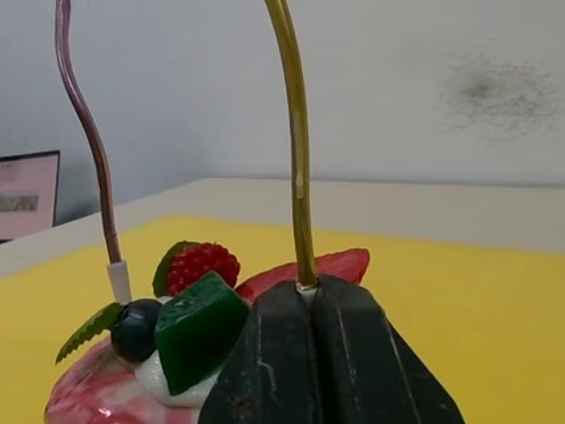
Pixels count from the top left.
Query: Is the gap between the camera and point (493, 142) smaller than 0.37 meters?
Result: No
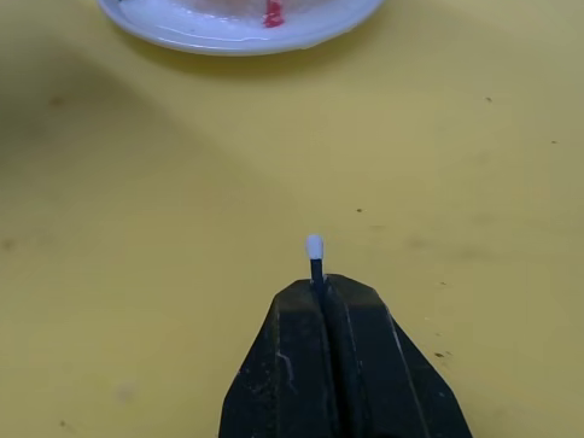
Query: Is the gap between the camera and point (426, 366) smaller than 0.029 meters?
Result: No
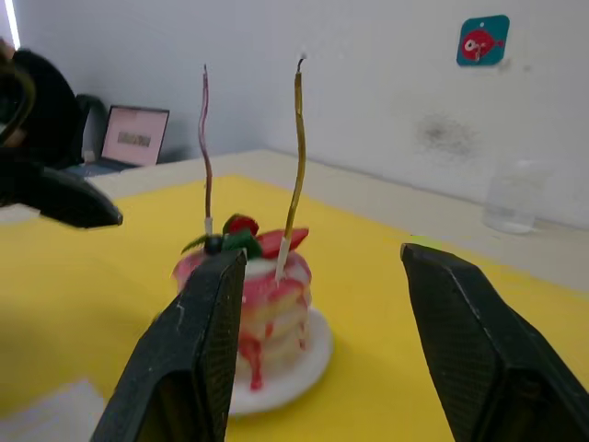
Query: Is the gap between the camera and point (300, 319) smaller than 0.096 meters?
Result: No
